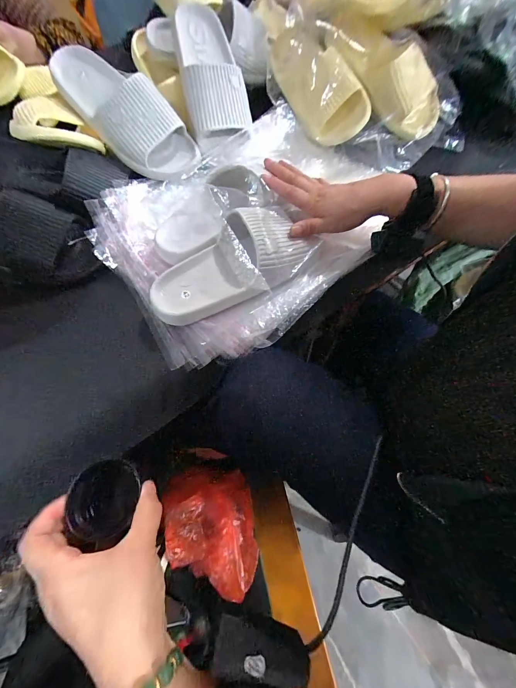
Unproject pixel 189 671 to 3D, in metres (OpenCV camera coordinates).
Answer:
(-0.045, 0.216, 0.181)

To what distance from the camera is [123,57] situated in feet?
2.51

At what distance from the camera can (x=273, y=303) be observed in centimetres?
37.3

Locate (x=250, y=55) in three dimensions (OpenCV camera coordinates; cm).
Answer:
(-1.3, -54.6, 51.9)

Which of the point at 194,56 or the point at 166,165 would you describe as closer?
the point at 166,165

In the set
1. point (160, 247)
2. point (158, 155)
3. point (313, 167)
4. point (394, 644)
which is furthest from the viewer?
point (394, 644)

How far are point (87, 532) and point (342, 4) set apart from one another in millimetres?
826

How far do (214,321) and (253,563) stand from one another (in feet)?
1.54

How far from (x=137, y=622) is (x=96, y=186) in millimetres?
499

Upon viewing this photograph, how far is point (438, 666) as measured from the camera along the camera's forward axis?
783 mm

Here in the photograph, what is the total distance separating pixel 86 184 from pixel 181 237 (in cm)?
15.7

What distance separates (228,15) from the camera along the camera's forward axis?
492mm

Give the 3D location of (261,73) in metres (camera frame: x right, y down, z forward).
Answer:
(0.007, -0.525, 0.534)

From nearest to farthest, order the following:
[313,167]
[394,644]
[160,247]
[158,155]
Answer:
[160,247] < [158,155] < [313,167] < [394,644]

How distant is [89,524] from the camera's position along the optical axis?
238 mm

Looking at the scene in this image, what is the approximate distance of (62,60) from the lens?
1.471 ft

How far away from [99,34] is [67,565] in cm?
235.7

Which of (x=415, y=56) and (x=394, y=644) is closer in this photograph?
(x=415, y=56)

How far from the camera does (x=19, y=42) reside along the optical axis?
592 mm

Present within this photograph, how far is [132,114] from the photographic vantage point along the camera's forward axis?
412 millimetres

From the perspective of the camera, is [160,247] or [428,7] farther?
[428,7]

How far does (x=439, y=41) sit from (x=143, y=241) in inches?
23.18

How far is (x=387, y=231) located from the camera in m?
0.39
